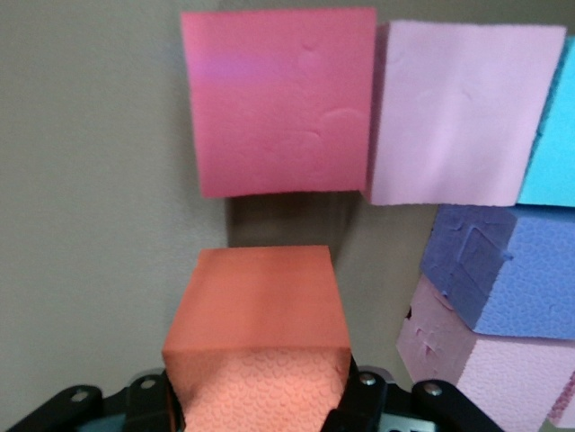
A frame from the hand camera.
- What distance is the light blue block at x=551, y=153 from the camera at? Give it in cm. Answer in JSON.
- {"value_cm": 12.7}
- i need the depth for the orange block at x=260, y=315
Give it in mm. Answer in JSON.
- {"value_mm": 120}
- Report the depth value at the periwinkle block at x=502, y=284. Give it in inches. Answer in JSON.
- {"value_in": 5.9}
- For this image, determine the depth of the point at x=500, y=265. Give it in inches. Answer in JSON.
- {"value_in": 5.7}
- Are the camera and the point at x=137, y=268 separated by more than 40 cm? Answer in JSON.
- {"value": false}
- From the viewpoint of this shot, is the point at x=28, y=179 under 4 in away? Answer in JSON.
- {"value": false}
